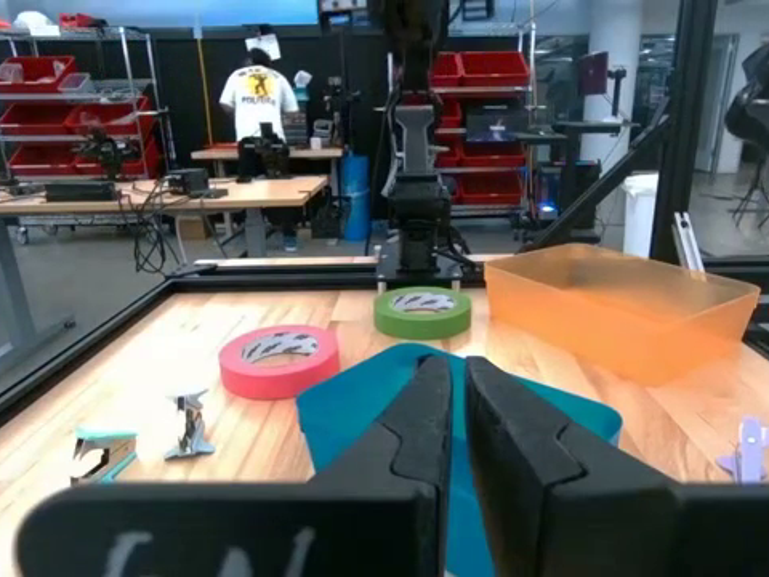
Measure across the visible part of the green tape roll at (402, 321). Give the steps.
Real size ≈ 11.0 cm
Edges: (375, 313), (470, 313)
Apparent size = 470 - 375 = 95 px
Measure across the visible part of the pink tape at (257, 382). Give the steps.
Real size ≈ 11.2 cm
Edges: (220, 362), (338, 362)
Apparent size = 338 - 220 = 118 px
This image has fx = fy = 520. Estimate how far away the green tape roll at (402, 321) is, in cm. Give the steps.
Depth = focal length * real size / apparent size = 520 * 11.0 / 95 = 60.2 cm
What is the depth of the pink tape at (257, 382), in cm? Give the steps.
Depth = focal length * real size / apparent size = 520 * 11.2 / 118 = 49.4 cm
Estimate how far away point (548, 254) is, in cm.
71.6
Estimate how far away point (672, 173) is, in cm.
71.3
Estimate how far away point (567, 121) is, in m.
3.769
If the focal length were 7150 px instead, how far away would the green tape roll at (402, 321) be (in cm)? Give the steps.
Depth = focal length * real size / apparent size = 7150 * 11.0 / 95 = 827.9 cm
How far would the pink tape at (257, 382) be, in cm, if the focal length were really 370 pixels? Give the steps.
Depth = focal length * real size / apparent size = 370 * 11.2 / 118 = 35.1 cm
